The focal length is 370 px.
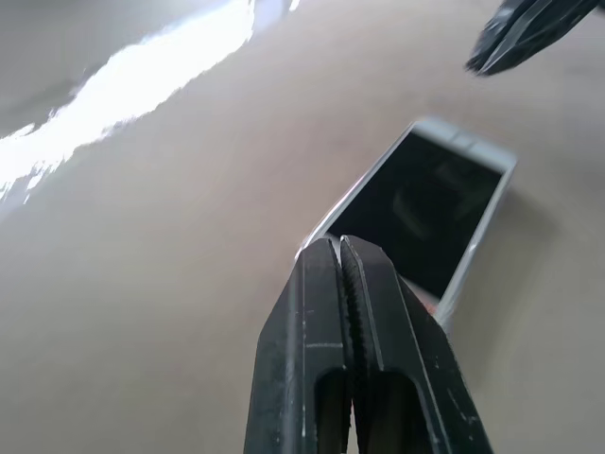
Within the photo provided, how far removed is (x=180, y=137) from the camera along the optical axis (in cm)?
17.5

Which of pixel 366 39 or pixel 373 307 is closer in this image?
pixel 373 307

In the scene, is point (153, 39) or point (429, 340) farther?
point (153, 39)

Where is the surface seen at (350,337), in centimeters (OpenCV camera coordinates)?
(0.8, 1.9, 6.4)

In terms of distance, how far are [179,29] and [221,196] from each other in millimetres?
156

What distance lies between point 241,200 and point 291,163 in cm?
3.4

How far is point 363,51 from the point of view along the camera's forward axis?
250mm

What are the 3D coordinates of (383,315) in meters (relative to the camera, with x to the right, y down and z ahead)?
(0.014, 0.015, 0.064)

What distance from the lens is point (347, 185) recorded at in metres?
0.17

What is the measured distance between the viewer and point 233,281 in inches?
5.11

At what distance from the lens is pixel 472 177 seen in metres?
0.17

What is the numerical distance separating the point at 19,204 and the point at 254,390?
134mm

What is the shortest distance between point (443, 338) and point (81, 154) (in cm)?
16.4

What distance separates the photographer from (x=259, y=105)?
0.652ft

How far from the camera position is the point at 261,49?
23.8 centimetres

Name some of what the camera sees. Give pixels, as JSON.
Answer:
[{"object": "phone", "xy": [416, 214]}]

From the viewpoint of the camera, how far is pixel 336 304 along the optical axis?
0.07m

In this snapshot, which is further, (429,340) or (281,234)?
(281,234)
